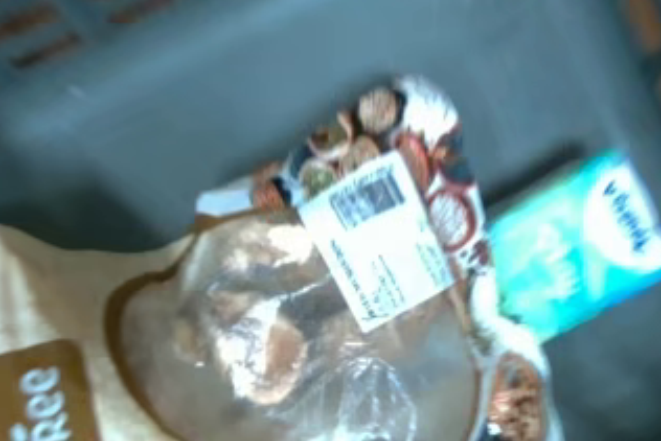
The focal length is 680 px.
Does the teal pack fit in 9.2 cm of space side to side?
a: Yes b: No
a
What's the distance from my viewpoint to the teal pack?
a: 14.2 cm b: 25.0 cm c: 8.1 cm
b
